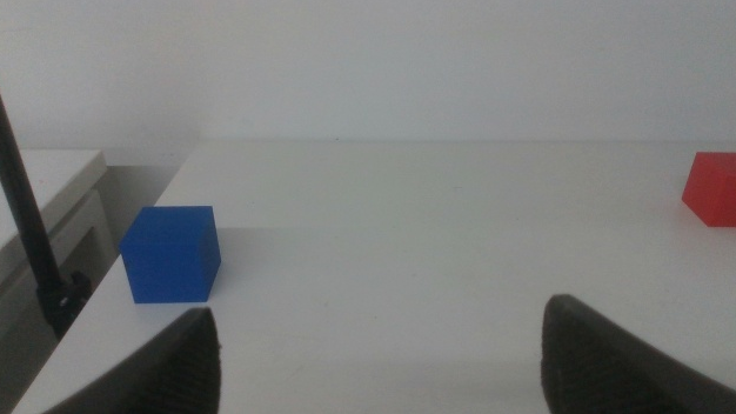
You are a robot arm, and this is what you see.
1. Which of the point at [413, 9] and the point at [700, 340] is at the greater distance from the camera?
point at [413, 9]
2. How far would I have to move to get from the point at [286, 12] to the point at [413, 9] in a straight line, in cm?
13.6
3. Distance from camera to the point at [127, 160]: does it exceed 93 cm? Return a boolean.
False
